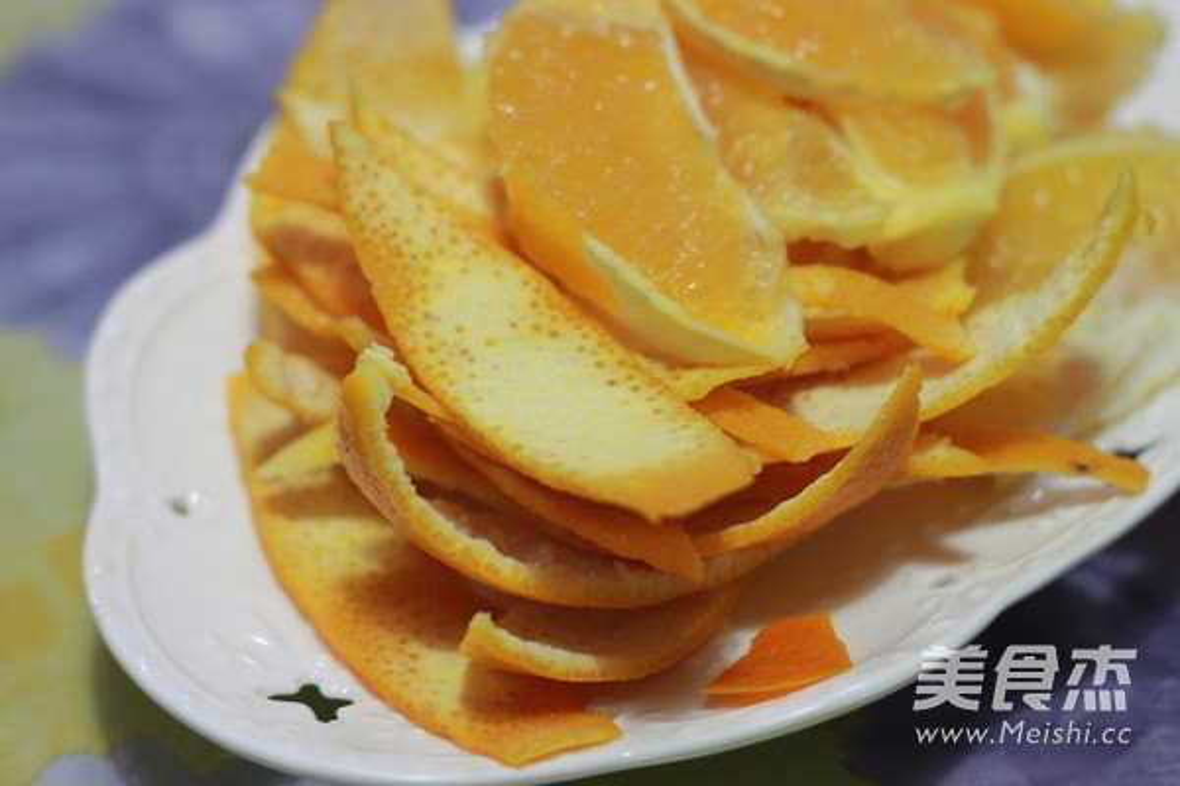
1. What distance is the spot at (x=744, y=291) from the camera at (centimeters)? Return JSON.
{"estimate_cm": 26.0}
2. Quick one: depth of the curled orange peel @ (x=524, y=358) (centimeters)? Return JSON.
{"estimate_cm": 25.4}
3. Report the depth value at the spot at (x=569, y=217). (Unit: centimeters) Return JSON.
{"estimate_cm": 26.1}
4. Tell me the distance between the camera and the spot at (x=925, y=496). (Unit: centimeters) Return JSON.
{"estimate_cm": 28.1}
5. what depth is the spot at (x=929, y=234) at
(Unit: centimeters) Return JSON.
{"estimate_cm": 28.2}
